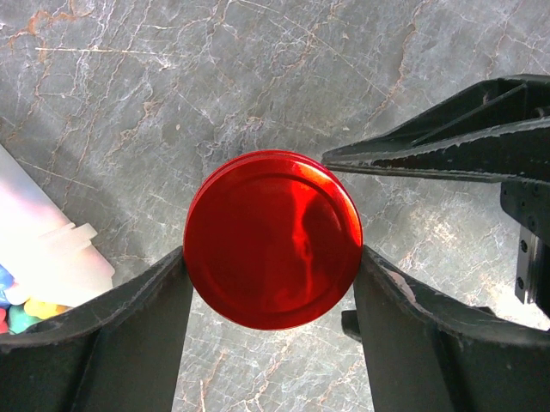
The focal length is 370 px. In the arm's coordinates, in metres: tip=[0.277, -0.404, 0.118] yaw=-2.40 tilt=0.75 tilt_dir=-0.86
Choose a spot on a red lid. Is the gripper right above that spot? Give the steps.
Red lid: at (272, 238)
Spot straight below the gripper: (272, 253)
Offset right in the image ≈ 0.001 m
Offset up in the image ≈ 0.011 m
Image right, in the arm's axes = (cos(yaw), sin(yaw)) = (cos(-2.40), sin(-2.40)) = (-0.737, -0.675)
Image up, in the arm's axes = (-sin(yaw), cos(yaw)) = (0.675, -0.737)
Move = offset right × image right + offset up × image up = 0.001 × (-0.737, -0.675) + 0.011 × (0.675, -0.737) = (0.007, -0.009) m
Target = tip + move = (0.277, -0.404) + (0.007, -0.009) = (0.284, -0.413) m
Length of the move = √(0.007² + (-0.009)²) = 0.011 m
Lined up (within 0.02 m)? 0.011 < 0.02, so yes
